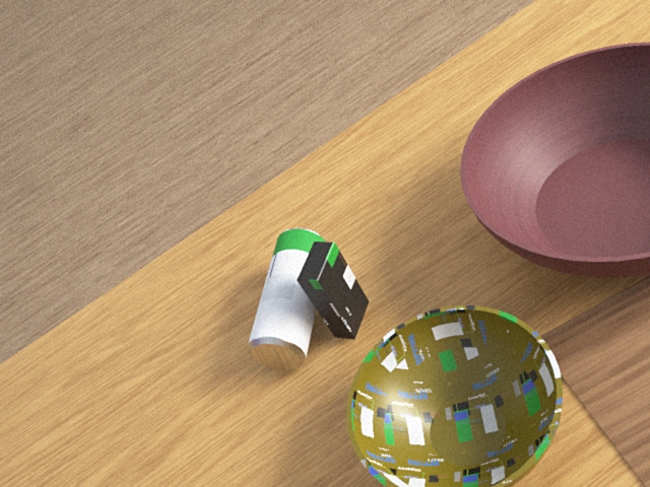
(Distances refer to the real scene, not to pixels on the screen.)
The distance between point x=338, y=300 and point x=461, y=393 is 13.1 cm.
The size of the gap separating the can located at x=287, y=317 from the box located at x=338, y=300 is 1.5 cm.
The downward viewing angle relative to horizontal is 43°.
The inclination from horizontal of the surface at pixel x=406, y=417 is 37°.
